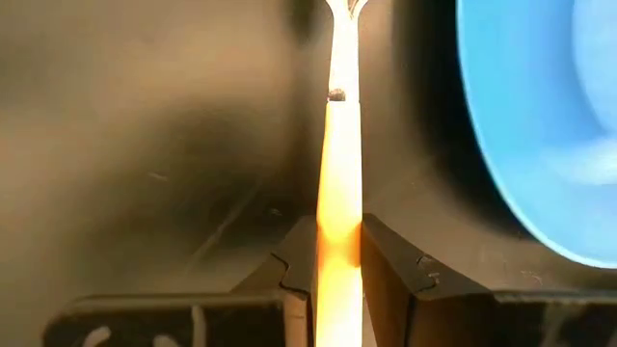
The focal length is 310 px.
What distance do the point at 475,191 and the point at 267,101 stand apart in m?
0.112

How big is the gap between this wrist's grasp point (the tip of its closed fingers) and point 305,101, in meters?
0.052

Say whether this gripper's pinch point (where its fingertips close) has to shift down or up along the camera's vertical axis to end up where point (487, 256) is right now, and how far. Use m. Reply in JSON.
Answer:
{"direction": "down", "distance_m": 0.024}

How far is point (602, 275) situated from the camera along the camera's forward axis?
0.668 ft

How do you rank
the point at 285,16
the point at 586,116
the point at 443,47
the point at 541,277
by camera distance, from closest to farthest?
1. the point at 285,16
2. the point at 443,47
3. the point at 586,116
4. the point at 541,277

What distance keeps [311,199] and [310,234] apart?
44 millimetres

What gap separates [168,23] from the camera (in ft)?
0.340

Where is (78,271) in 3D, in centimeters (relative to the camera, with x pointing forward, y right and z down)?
(10.8, -8.2, 3.3)

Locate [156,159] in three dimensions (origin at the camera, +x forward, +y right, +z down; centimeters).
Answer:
(11.0, -5.5, -0.6)

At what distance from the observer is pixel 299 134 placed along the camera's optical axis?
0.124m

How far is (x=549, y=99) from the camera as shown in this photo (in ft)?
0.504

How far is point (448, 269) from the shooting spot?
0.068 meters

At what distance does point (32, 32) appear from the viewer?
93mm

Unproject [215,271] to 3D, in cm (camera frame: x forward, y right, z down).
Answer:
(12.4, -3.8, 3.8)

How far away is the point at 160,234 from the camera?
115 mm

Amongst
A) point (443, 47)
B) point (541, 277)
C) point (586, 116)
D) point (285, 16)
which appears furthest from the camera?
point (541, 277)

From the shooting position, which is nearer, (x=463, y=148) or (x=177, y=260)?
(x=177, y=260)

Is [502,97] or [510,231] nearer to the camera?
[502,97]

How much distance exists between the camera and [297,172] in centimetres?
12.7

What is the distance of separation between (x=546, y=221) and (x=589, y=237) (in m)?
0.036

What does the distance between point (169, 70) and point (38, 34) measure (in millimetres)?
37

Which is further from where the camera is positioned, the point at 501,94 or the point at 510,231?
the point at 510,231

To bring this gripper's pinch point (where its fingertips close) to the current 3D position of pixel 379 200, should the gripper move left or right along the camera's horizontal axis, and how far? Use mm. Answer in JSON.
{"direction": "right", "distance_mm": 21}

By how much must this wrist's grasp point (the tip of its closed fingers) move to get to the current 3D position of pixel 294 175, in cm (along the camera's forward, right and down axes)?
(1.7, -1.7, -1.9)

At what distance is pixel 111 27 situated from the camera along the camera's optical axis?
9.9 cm

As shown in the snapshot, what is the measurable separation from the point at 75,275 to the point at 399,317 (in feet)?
0.361
